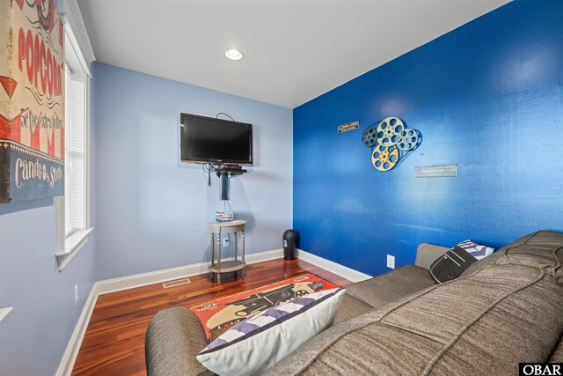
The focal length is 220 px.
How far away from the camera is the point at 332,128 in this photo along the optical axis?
3066 millimetres

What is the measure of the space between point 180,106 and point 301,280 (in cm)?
270

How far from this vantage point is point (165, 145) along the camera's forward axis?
276cm

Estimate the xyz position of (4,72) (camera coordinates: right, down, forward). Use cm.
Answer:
(-92, -39, 72)

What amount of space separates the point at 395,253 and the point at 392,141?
47.0 inches

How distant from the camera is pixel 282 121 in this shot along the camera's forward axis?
370 cm

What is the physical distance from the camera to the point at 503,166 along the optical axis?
1.62 meters

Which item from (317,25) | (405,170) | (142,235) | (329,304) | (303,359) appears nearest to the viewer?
(303,359)

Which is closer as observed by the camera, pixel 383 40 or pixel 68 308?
pixel 68 308

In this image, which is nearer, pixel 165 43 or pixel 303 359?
pixel 303 359

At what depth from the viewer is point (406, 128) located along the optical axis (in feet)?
7.20

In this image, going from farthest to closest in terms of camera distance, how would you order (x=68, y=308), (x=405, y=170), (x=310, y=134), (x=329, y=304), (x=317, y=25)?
(x=310, y=134), (x=405, y=170), (x=317, y=25), (x=68, y=308), (x=329, y=304)

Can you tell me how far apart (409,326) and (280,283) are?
2.34 m

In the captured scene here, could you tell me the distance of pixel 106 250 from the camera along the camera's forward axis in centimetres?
243

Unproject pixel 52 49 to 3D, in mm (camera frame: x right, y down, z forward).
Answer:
(-1223, -737, 1153)

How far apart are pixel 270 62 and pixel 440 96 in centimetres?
172

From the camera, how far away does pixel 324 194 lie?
10.5ft

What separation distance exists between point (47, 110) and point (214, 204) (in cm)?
214

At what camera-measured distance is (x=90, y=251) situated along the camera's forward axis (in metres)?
2.12

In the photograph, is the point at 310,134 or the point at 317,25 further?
the point at 310,134

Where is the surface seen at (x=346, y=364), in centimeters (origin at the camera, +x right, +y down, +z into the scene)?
(11, 31, 37)

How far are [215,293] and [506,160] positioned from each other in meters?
2.88

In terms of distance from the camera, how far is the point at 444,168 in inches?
76.1
